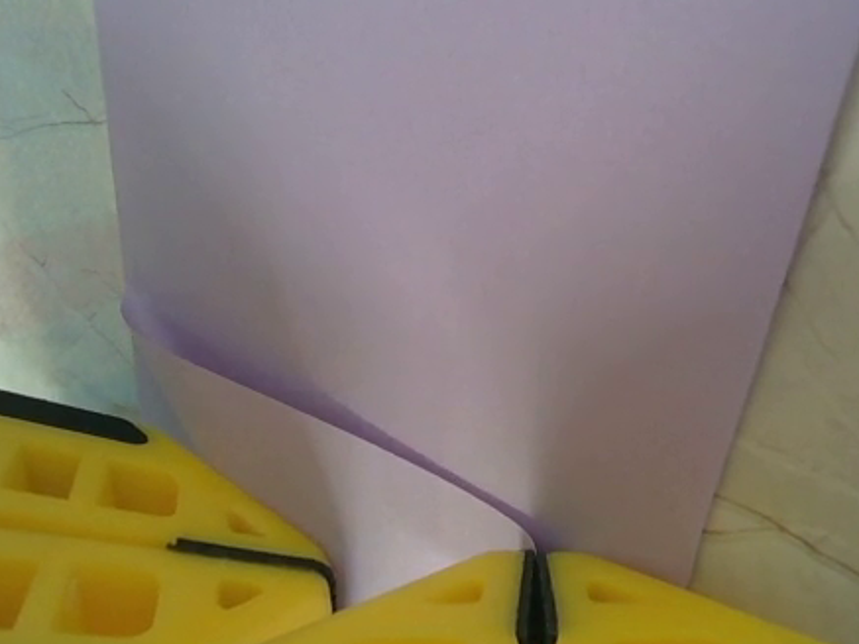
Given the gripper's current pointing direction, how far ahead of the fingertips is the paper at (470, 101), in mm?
Roughly 9 mm ahead of the tips.

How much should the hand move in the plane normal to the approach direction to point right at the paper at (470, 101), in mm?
It's 7 mm to the left and 56 mm up.

